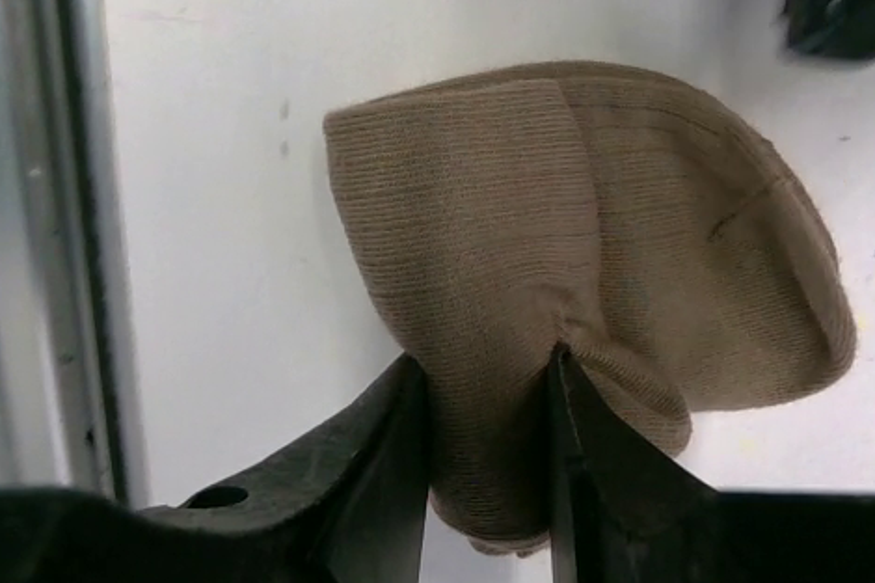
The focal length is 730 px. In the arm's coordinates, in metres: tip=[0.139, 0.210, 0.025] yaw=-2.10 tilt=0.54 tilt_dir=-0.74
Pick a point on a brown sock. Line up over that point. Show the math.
Brown sock: pixel (589, 205)
Spot straight below the gripper: (489, 363)
Offset right in the image ≈ 0.019 m
Offset up in the image ≈ 0.032 m
Image right, in the arm's axes = (cos(yaw), sin(yaw)) = (cos(-2.10), sin(-2.10)) = (-0.505, -0.863)
Image up, in the arm's axes = (-sin(yaw), cos(yaw)) = (0.863, -0.505)
Move = offset right × image right + offset up × image up = 0.019 × (-0.505, -0.863) + 0.032 × (0.863, -0.505) = (0.018, -0.033) m
Target = tip + move = (0.139, 0.210) + (0.018, -0.033) = (0.157, 0.177) m
Length of the move = √(0.018² + (-0.033)²) = 0.038 m
Lined up before the move (within 0.02 m)? 0.038 ≥ 0.02, so no
